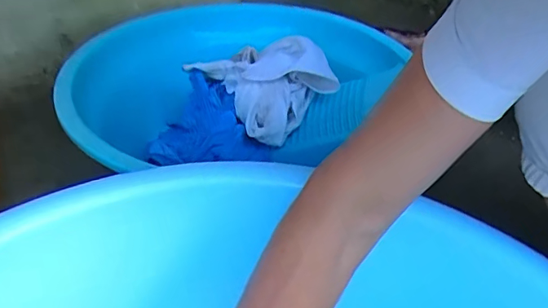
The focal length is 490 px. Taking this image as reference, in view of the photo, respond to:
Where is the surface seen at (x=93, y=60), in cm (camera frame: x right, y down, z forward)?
(-26.0, -13.4, 70.1)

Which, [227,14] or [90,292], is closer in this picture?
[90,292]

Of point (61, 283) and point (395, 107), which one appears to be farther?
point (61, 283)

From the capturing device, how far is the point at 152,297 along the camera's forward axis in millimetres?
466

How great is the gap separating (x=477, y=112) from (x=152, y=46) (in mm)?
640

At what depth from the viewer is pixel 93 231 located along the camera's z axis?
40.7 centimetres

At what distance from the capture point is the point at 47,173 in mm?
789

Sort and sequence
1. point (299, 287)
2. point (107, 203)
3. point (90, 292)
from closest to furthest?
point (299, 287) → point (107, 203) → point (90, 292)

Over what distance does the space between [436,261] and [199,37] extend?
0.606 m

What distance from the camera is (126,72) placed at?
2.547 feet

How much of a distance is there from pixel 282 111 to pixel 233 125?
70 mm

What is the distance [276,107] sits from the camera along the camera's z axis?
0.646 m

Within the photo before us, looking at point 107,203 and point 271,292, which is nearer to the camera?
point 271,292

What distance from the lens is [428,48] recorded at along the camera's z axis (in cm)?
28.4

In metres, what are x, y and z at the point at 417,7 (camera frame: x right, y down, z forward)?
(0.354, -0.362, 1.203)

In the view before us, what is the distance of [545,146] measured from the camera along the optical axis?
11.38 inches

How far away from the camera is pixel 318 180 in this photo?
1.090ft

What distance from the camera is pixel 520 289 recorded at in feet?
1.174

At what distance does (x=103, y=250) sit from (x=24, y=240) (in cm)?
6.7

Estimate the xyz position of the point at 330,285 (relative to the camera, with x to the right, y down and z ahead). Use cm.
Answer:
(3.8, 8.9, 33.0)

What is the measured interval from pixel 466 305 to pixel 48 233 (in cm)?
33.5

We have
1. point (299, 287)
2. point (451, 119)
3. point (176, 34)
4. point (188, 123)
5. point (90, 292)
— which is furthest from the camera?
point (176, 34)

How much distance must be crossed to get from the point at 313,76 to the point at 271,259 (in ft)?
1.236
